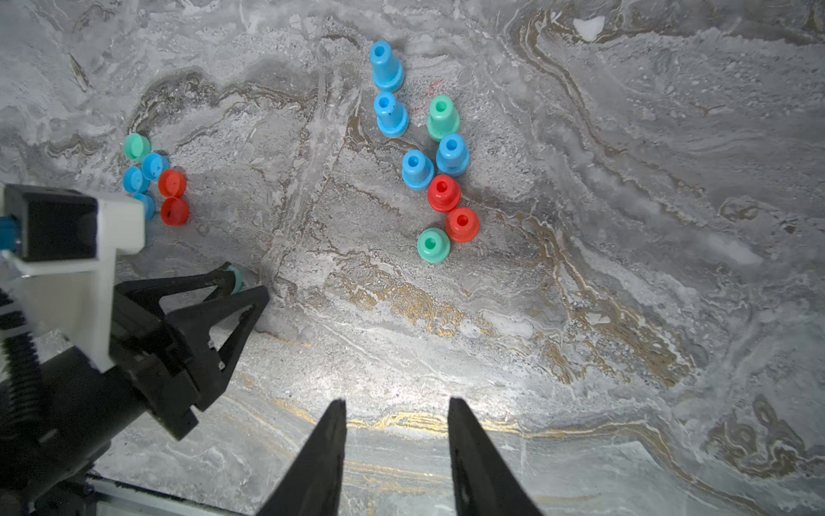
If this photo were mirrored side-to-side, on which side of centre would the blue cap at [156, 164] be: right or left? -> right
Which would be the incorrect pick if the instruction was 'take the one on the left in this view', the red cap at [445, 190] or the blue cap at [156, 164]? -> the red cap
